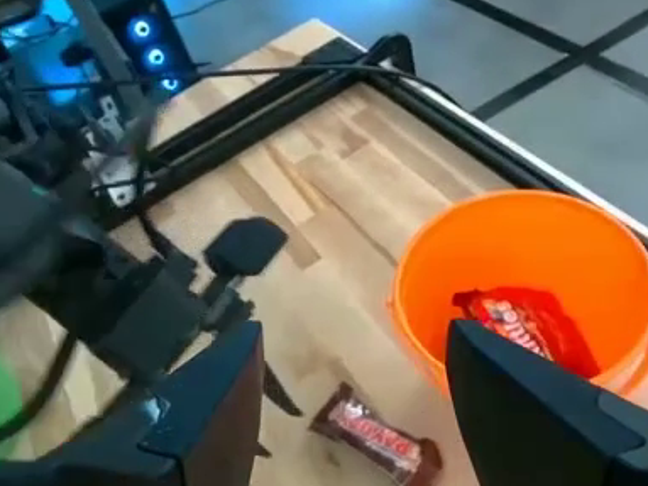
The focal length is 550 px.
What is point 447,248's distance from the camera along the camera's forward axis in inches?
14.87

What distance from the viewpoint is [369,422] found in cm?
38.8

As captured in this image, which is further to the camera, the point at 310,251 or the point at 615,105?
the point at 615,105

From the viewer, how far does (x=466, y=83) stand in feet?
6.539

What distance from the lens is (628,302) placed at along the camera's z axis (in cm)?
33.0

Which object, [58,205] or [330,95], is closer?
[58,205]

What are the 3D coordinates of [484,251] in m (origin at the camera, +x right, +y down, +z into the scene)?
(0.113, 0.006, 0.391)

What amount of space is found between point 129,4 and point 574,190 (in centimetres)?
194.7

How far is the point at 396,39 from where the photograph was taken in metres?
0.668

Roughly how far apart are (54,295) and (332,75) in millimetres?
478

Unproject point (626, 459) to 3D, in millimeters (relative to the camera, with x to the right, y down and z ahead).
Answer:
(33, 23, 59)

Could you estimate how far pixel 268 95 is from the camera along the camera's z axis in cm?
68.9

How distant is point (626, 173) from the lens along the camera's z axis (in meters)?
1.565

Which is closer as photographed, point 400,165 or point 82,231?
point 82,231

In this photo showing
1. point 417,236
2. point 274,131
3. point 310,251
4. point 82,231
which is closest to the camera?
point 82,231

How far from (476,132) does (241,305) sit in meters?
0.345

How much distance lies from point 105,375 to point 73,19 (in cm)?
129.3

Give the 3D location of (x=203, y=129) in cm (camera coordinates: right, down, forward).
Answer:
(-14.7, -13.8, 67.5)

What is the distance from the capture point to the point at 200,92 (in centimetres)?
76.4

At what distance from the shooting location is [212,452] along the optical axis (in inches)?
2.62

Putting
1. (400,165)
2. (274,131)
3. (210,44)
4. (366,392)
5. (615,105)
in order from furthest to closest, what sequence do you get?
(210,44), (615,105), (274,131), (400,165), (366,392)

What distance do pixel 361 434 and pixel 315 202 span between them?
26.2 cm

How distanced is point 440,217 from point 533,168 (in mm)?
190
